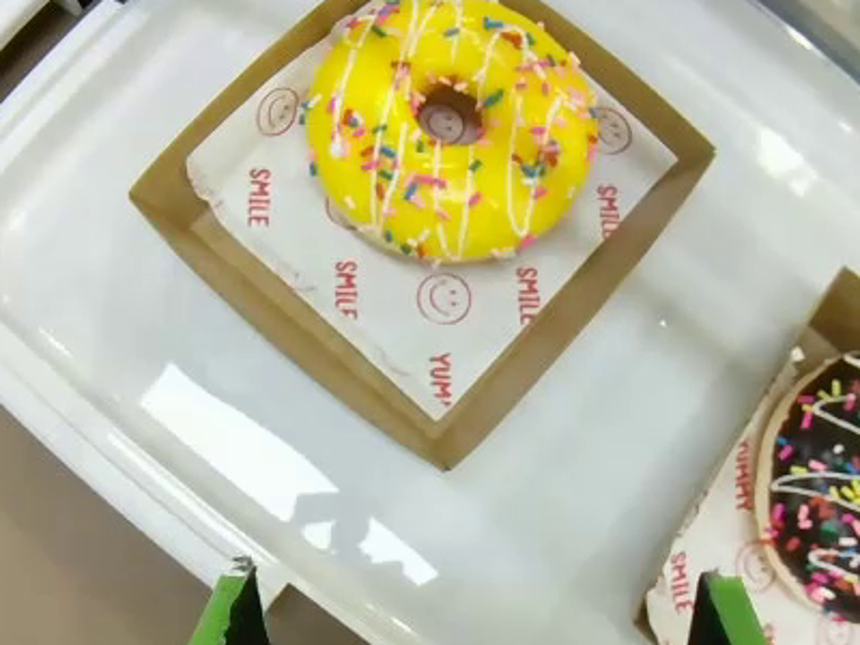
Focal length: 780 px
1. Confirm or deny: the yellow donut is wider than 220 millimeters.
nope
